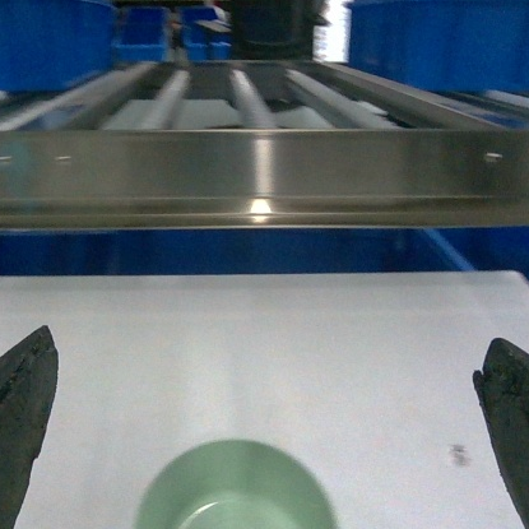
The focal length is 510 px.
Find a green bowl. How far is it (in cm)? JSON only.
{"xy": [239, 486], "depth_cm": 35.3}
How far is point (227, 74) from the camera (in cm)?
141.1
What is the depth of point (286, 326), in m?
0.526
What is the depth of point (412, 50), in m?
0.964
